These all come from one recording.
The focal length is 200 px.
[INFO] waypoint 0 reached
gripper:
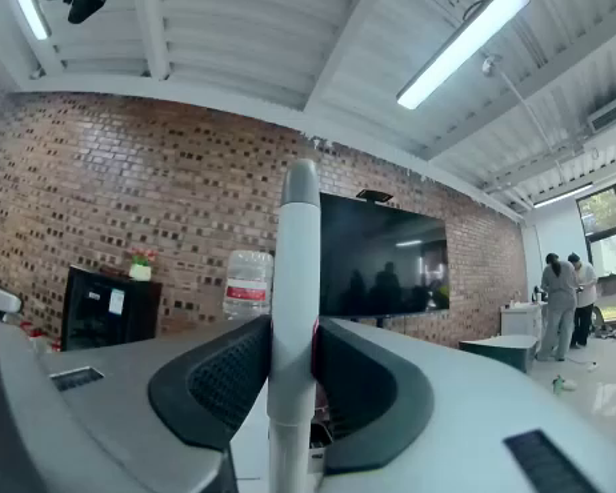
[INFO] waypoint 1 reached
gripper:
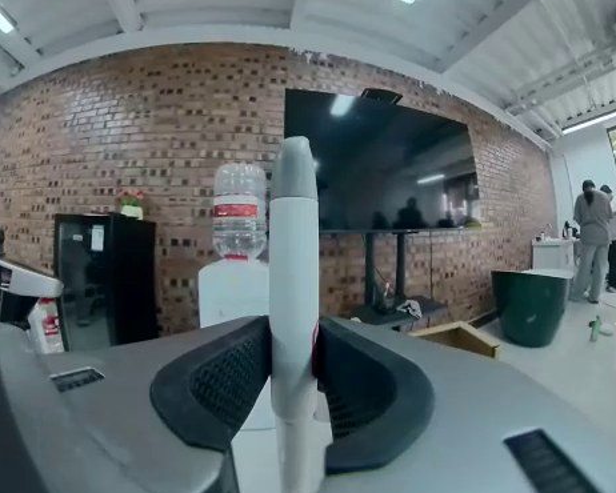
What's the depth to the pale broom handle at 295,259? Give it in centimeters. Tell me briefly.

The camera is 9.3cm from the pale broom handle at 295,259.

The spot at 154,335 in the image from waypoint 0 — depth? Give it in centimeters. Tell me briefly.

Close to 107.6cm.

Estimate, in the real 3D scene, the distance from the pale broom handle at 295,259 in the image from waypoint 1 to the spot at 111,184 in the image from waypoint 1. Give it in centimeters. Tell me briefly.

Looks like 161.0cm.

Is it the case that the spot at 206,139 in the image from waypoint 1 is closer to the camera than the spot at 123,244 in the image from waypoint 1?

No

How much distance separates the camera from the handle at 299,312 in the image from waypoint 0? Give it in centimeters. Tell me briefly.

Close to 8.8cm.

